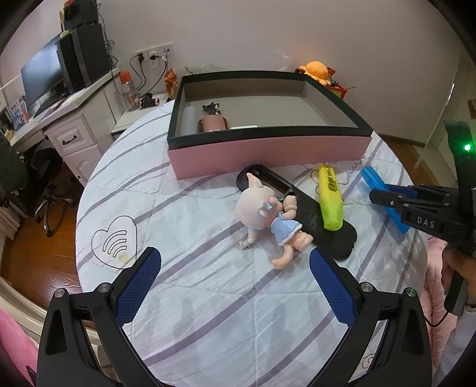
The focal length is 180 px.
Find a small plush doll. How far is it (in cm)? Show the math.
Location: (258, 208)
Opposite edges: (236, 206), (309, 244)
Size in the image = sqrt((309 - 236)**2 + (244 - 206)**2) = 82 px
True size ~ 6.9 cm
Depth = focal length * true size / size in the image = 180 * 6.9 / 82 = 15.1 cm
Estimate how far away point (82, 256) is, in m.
0.147
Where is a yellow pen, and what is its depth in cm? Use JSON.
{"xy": [331, 203], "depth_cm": 16.2}
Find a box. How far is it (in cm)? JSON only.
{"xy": [290, 131], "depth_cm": 18.8}
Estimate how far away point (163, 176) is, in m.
0.216
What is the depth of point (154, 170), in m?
0.223
